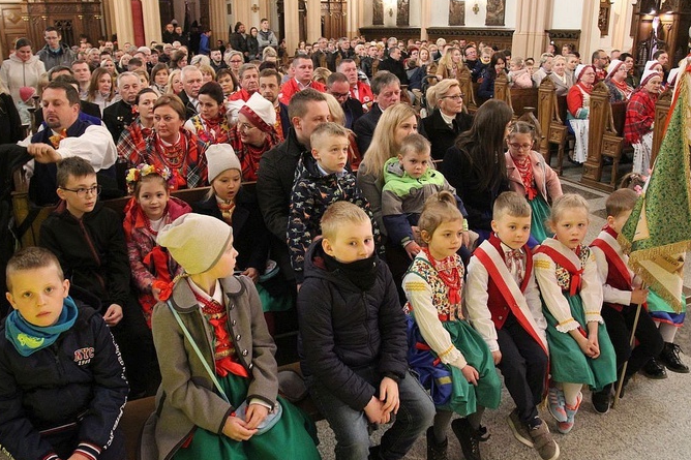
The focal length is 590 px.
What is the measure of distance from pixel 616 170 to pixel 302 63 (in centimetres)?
391

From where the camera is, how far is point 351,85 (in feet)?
19.5

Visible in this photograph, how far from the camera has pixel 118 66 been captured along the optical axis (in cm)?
941

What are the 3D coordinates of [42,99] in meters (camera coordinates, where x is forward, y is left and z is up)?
(3.29, 1.65, 0.71)

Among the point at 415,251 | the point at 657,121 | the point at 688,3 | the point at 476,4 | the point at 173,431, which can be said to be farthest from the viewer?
the point at 476,4

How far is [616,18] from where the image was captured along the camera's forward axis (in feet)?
46.2

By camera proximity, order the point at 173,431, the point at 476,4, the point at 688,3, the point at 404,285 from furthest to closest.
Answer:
the point at 476,4, the point at 688,3, the point at 404,285, the point at 173,431

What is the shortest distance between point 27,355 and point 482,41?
18.6 m

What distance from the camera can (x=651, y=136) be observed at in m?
6.62

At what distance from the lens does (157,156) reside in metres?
3.59

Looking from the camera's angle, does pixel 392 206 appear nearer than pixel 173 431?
No

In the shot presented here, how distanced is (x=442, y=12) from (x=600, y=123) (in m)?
15.0

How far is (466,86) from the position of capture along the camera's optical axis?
960 cm

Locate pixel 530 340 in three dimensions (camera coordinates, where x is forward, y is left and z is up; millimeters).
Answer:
(2692, -842, -504)

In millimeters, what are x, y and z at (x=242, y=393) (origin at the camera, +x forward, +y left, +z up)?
(2198, 378, -601)

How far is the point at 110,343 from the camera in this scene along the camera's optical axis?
2.14 m

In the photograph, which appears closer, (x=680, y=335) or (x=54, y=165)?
(x=54, y=165)

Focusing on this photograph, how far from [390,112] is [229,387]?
1838 millimetres

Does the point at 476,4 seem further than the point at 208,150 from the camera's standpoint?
Yes

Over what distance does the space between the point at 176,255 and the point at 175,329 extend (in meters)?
0.25

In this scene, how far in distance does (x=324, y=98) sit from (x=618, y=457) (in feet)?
7.29

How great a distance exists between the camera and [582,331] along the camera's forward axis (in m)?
2.78

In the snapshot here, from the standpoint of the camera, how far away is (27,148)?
114 inches
